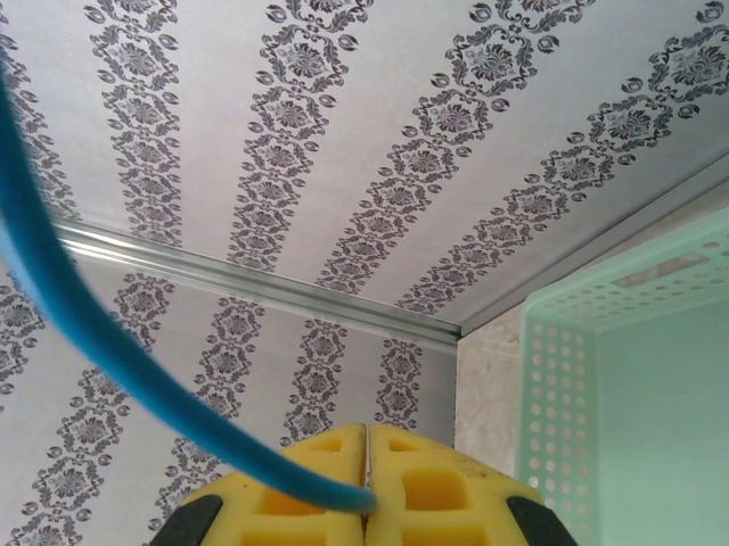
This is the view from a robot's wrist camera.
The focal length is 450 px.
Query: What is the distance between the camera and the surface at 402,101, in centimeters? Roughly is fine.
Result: about 38 cm
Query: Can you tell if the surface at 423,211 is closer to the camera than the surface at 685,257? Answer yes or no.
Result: no
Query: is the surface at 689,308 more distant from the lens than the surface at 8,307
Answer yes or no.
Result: no
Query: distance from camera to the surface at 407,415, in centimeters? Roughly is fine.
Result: about 70 cm
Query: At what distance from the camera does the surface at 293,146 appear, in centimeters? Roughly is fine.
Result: about 44 cm
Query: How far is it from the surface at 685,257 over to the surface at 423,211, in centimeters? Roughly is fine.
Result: about 27 cm
